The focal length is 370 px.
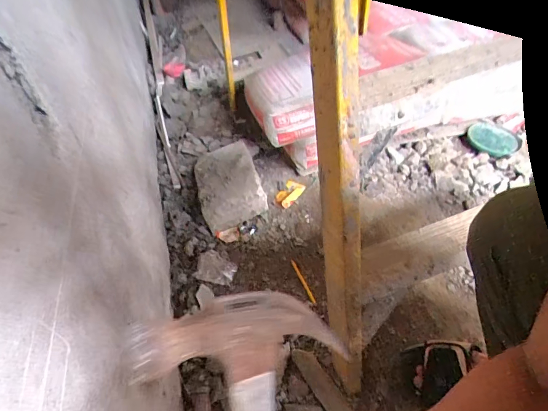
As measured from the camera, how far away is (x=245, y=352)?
211 mm

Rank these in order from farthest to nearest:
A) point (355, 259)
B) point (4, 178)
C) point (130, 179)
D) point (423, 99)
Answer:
point (130, 179), point (355, 259), point (423, 99), point (4, 178)

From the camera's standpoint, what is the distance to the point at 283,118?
40.19 inches

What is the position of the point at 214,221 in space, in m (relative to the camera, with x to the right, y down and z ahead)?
(-0.179, 0.049, 1.107)

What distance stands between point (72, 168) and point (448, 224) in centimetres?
63.2

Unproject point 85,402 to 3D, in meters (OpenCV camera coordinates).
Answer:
(-0.203, 0.212, 0.396)

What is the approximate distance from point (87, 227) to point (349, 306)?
0.420m

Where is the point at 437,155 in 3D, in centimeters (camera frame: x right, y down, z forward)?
(53.3, -16.3, 120.1)

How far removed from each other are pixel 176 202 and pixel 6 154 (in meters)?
0.830

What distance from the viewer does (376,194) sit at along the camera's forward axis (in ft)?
3.472

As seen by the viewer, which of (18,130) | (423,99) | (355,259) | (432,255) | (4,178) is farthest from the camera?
(432,255)

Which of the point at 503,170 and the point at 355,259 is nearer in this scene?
the point at 355,259

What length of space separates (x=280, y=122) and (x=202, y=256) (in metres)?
0.428

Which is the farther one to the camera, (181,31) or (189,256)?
(181,31)

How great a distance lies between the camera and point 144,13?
1578 millimetres

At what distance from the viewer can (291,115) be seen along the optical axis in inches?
40.54

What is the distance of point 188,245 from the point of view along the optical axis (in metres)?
1.080

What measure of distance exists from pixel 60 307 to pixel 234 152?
855 mm

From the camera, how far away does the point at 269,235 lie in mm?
1082

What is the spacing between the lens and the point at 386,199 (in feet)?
3.457

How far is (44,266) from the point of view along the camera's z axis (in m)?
0.382

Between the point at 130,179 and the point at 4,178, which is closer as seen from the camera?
the point at 4,178

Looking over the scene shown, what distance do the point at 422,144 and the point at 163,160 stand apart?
0.893m
